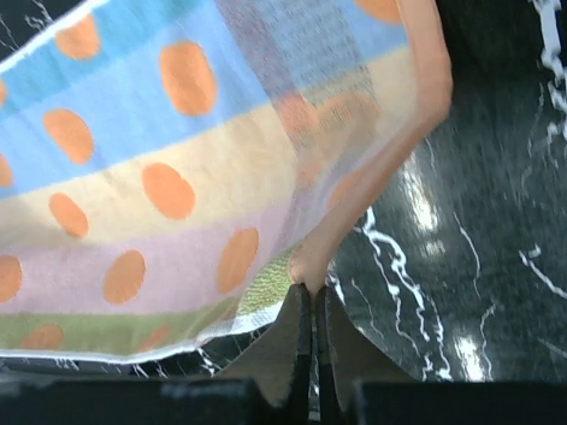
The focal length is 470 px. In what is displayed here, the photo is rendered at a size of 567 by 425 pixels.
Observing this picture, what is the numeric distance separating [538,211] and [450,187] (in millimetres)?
43

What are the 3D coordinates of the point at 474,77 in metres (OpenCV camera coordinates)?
(0.085, -0.060, 0.204)

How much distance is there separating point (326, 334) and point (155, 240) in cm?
28.8

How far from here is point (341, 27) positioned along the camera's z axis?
8.79 inches

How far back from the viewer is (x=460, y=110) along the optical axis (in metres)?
0.214

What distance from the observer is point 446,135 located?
0.223m

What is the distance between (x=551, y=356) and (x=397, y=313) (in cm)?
9.0

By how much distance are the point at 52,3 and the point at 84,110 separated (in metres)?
0.068

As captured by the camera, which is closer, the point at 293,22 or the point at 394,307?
the point at 293,22

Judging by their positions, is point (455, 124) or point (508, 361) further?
point (508, 361)

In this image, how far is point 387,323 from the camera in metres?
0.299

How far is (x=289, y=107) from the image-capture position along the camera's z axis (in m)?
0.257

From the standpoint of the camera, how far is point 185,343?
0.971ft

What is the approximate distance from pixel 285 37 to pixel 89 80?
0.157m

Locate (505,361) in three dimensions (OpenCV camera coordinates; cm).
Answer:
(13.1, 8.9, 26.6)

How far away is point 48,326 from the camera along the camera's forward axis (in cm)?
39.2

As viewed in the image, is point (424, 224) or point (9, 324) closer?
point (424, 224)

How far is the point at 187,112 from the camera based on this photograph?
295mm

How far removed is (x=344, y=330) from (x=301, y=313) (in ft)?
0.051

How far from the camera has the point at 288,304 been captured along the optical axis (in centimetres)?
12.4

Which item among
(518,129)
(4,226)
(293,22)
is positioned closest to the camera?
(518,129)

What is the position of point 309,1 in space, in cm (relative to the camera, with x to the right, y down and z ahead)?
(1.3, -9.9, 22.6)

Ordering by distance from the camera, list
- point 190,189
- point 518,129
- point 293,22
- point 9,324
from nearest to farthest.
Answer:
point 518,129 → point 293,22 → point 190,189 → point 9,324
